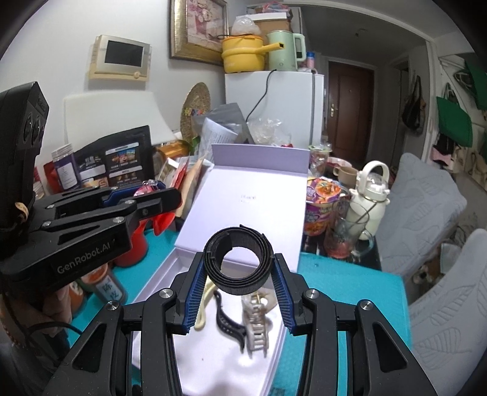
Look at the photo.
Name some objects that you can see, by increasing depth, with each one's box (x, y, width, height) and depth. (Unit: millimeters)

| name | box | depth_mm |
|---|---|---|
| black hair clip | [214, 290, 32, 63] | 227 |
| clear glass pitcher | [324, 200, 50, 61] | 329 |
| white thermos bottle | [347, 161, 43, 75] | 339 |
| white open box | [135, 144, 174, 252] | 377 |
| instant noodle cup | [303, 177, 40, 59] | 407 |
| yellow electric pot | [222, 34, 62, 39] | 675 |
| green electric kettle | [267, 30, 39, 41] | 683 |
| white refrigerator | [225, 71, 99, 78] | 759 |

